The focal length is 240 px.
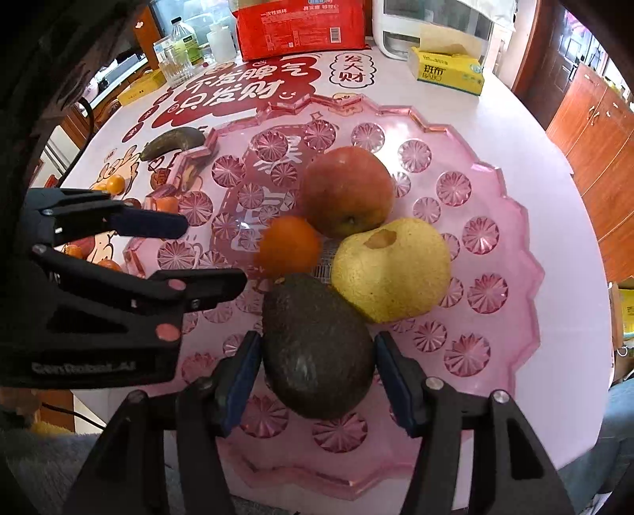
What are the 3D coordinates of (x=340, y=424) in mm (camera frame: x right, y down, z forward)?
(12, 81, 110)

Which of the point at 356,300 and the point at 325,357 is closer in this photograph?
the point at 325,357

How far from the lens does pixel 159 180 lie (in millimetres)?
219

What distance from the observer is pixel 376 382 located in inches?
5.15

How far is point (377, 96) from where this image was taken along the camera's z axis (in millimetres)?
280

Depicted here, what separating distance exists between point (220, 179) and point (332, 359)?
6.45 inches

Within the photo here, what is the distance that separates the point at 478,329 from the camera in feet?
0.394

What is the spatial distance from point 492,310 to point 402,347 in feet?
0.207

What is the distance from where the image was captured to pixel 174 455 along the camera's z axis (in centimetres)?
13.6

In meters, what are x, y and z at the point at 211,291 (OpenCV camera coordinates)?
(-0.047, 0.008, 0.098)

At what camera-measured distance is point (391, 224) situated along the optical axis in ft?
0.441

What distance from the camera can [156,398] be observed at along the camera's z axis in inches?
2.61

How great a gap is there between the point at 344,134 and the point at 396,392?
19.5 centimetres

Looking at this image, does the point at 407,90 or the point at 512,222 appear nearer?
the point at 512,222

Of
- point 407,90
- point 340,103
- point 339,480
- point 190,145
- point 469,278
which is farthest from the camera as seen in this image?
point 407,90

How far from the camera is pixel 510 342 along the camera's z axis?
3.87 inches

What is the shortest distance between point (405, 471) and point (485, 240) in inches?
5.89

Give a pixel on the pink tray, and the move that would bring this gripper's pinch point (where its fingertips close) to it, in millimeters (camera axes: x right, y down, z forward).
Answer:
[511,221], offset (130, -71, -7)
